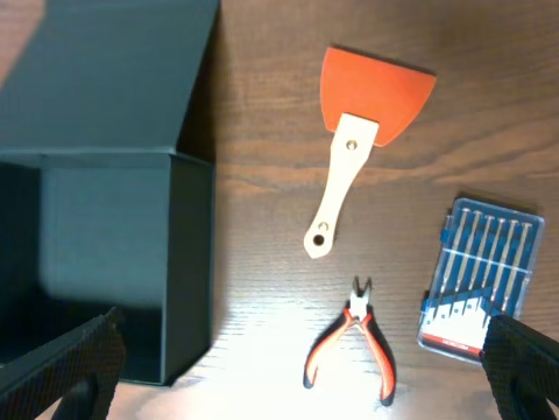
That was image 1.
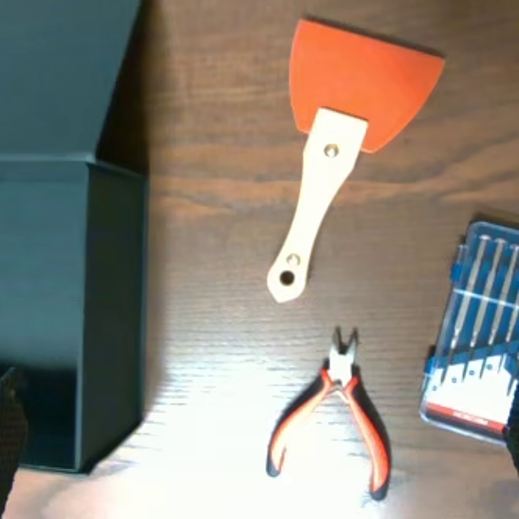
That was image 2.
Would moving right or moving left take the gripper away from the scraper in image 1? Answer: left
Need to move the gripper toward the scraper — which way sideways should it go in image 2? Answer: right
